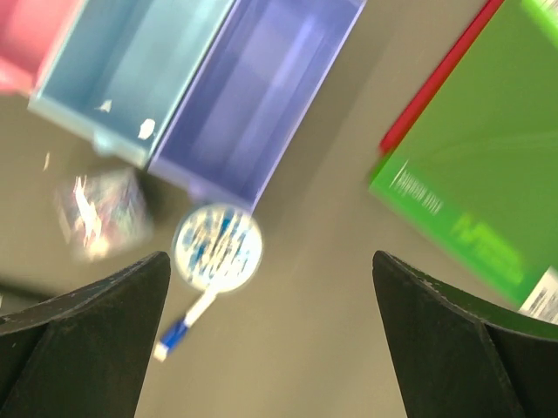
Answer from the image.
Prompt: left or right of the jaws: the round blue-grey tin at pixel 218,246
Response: Left.

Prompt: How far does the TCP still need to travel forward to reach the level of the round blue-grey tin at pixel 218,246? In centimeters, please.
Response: About 5.4 centimeters.

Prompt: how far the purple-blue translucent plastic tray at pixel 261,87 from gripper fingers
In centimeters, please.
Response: About 19.2 centimeters.

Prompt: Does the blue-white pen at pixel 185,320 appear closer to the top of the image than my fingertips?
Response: No.

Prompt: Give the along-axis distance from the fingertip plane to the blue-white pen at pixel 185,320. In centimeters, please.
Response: About 4.3 centimeters.

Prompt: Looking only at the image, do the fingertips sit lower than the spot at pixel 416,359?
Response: No.

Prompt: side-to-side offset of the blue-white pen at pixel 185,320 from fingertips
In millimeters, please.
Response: Left: 81 millimeters.

